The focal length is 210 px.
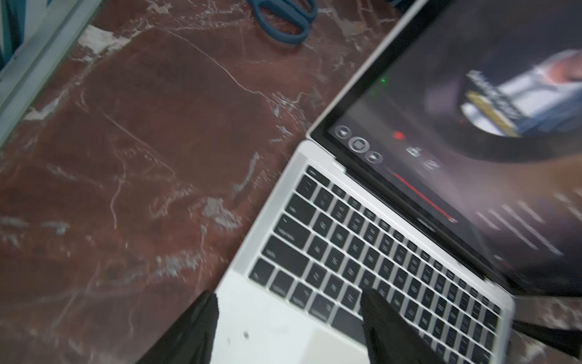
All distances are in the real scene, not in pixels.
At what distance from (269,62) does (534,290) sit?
35.1cm

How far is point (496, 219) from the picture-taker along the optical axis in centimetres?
17.4

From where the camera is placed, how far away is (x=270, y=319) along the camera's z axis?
0.539 ft

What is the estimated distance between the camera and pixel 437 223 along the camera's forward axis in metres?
0.204

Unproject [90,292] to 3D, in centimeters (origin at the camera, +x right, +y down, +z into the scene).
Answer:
(-13.3, 6.8, 13.7)

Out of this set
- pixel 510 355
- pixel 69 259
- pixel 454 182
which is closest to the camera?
pixel 69 259

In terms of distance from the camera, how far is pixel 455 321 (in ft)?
0.713

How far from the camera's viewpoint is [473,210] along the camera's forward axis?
17.6 cm

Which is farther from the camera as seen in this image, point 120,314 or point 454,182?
point 454,182

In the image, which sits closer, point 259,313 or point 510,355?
point 259,313

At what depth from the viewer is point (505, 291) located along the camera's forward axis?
0.798 feet

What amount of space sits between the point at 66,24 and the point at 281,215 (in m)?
0.211

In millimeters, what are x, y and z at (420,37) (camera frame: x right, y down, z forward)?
(68, -71, 110)

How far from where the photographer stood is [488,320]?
0.760 feet

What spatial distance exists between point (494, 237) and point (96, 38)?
1.194 feet

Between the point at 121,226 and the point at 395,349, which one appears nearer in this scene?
the point at 395,349

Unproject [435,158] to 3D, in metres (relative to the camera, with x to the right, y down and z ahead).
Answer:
(0.107, -0.017, 0.156)

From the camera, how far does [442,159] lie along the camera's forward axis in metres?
0.154

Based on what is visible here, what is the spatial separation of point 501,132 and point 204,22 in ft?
0.776

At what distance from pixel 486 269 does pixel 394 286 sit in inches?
4.46

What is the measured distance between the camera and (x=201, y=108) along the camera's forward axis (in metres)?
0.173

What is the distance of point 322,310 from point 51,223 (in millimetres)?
203

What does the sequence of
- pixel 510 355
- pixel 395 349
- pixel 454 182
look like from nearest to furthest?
1. pixel 395 349
2. pixel 454 182
3. pixel 510 355
